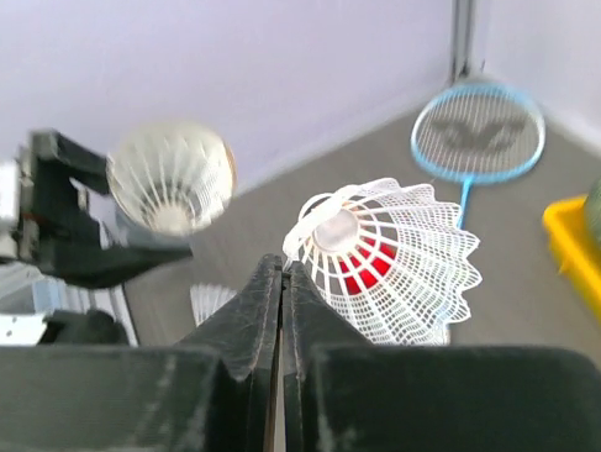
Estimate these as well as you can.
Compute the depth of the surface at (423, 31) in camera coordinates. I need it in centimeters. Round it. Approx. 85 centimeters.
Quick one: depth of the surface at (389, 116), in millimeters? Approx. 852 millimeters.
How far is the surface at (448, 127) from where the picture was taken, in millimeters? Approx. 798 millimeters.
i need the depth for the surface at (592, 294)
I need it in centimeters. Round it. Approx. 53 centimeters.
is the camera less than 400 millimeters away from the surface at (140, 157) Yes.
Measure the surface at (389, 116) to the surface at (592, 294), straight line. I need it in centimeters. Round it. Approx. 45 centimeters.
